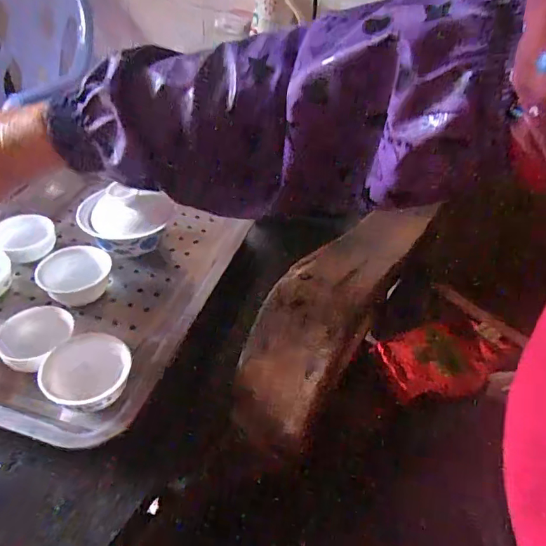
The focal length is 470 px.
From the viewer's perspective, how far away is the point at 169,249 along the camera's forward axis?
491 millimetres

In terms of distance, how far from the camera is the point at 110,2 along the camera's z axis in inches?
41.05

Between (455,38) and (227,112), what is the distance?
0.439 feet

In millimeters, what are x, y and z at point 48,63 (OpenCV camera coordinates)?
(-548, -510, 1157)

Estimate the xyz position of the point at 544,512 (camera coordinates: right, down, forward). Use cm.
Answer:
(12.7, 11.2, 22.2)

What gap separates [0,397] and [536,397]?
35.7 centimetres

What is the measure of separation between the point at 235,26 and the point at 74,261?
1.847ft

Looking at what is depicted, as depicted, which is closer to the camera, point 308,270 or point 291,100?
point 291,100

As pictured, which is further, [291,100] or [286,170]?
[286,170]

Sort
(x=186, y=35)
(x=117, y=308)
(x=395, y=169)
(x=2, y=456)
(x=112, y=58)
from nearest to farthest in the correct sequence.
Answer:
1. (x=395, y=169)
2. (x=112, y=58)
3. (x=2, y=456)
4. (x=117, y=308)
5. (x=186, y=35)

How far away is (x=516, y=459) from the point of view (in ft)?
0.79

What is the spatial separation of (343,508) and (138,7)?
1.08 metres

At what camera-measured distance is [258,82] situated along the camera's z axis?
280mm

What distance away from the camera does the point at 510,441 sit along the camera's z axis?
0.24 meters

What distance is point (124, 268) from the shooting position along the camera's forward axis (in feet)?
1.51

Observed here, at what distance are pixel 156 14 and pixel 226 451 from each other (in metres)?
1.01

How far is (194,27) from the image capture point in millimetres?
1065

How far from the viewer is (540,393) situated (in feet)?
0.77

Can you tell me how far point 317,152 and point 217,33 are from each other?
0.64m

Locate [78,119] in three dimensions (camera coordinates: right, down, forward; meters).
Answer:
(-0.121, -0.096, 0.296)

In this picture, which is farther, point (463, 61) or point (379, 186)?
point (379, 186)

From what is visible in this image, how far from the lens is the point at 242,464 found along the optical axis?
37.8cm

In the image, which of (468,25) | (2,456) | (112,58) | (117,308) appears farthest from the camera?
(117,308)
